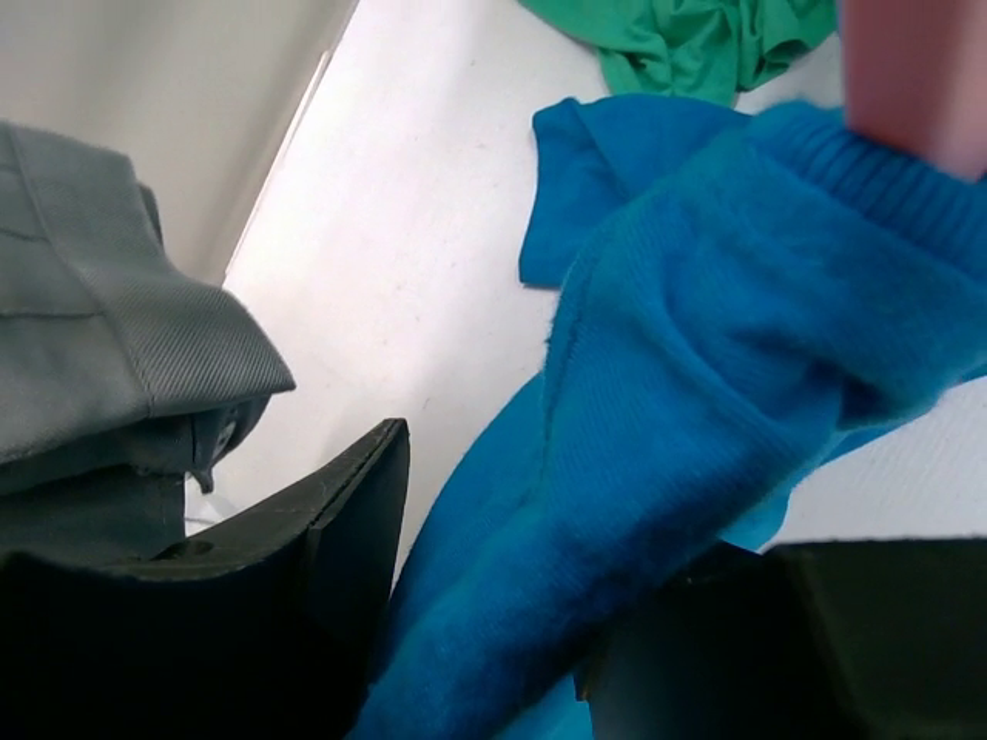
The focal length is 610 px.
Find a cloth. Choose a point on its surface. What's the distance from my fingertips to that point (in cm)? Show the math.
Where the fingertips would meet: at (474, 444), depth ≈ 14.9 cm
Cloth: at (782, 299), depth ≈ 10.7 cm
Ahead = object depth − fingertip depth = 10.7 − 14.9 = -4.2 cm
Right of the fingertips ≈ 5.7 cm
Down from the fingertips ≈ -3.0 cm
Straight-line distance = √(ahead² + right² + down²) = √((-4.2)² + 5.7² + (-3.0)²) = 7.7 cm
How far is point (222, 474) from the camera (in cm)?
54.1
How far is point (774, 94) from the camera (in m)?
0.378
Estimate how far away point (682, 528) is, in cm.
8.8
